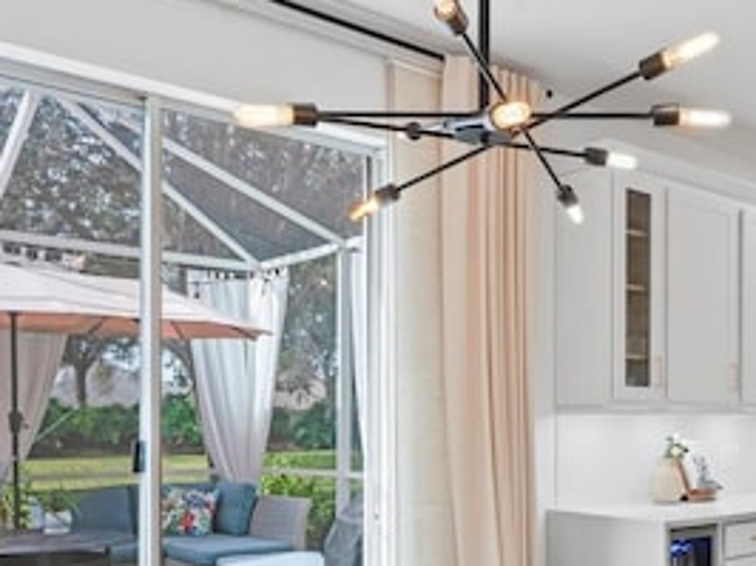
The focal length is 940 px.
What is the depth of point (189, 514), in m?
3.33
